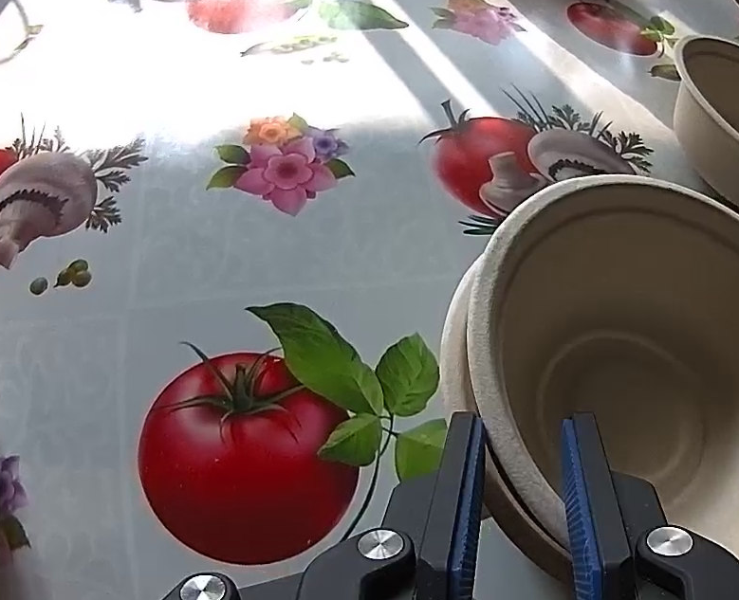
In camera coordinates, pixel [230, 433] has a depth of 17.5 centimeters.
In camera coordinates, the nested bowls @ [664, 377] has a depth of 18.2 centimeters.
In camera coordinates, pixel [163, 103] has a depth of 25.0 centimeters.
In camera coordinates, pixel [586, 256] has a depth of 17.2 centimeters.
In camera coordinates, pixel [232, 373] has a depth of 18.6 centimeters.
